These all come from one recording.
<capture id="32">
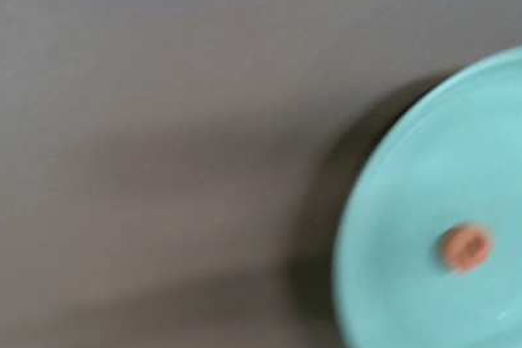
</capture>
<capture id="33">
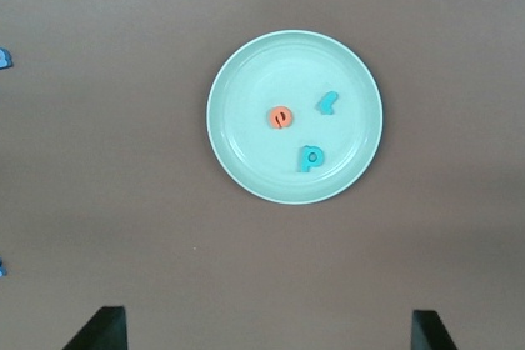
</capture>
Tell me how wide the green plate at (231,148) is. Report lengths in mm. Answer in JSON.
{"answer_mm": 199}
